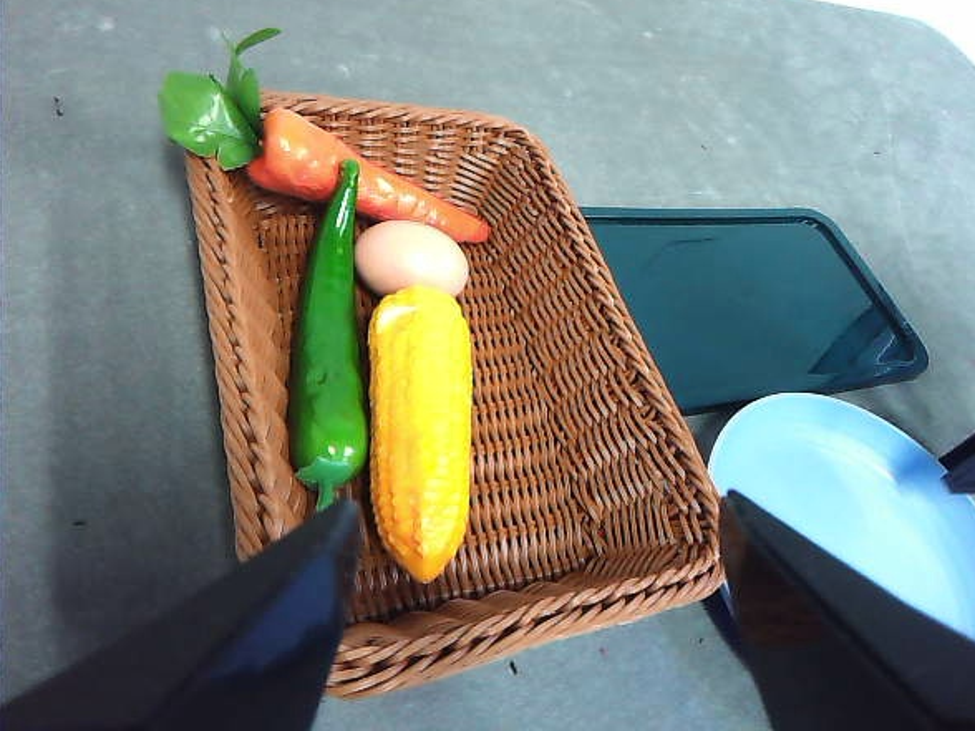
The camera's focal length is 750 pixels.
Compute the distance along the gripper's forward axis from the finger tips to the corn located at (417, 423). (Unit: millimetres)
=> The corn located at (417, 423): 180 mm.
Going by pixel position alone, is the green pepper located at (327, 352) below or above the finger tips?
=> The green pepper located at (327, 352) appears above the finger tips in the image.
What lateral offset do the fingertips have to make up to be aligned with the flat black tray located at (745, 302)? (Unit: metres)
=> 0.144 m right to line up with the flat black tray located at (745, 302).
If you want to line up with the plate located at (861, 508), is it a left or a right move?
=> Right, judging by the image.
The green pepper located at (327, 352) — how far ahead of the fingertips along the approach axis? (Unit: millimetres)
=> 212 mm in the pointing direction.
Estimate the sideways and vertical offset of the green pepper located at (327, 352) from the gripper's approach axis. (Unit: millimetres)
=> The in-plane displacement from the gripper axis to the green pepper located at (327, 352) amounts to 98 mm left and 56 mm down.
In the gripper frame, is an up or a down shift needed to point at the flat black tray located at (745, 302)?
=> In the gripper's own frame, the vertical direction toward the flat black tray located at (745, 302) is down.
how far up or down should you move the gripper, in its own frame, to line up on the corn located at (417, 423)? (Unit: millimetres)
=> The up/down offset of the corn located at (417, 423) from the tool axis, in the tool frame, is 76 mm down.
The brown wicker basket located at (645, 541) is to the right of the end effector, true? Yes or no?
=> yes
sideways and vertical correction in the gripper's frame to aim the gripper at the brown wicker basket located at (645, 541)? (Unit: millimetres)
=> Aligning the claw with the brown wicker basket located at (645, 541) in the tool frame takes 47 mm right and 140 mm down.
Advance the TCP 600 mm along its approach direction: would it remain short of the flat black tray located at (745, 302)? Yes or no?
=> no
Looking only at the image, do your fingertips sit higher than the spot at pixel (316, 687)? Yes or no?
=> Yes.
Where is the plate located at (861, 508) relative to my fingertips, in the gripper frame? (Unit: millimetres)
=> In the gripper's frame, the offset from the fingertips to the plate located at (861, 508) is 192 mm right, 187 mm down and 285 mm forward.
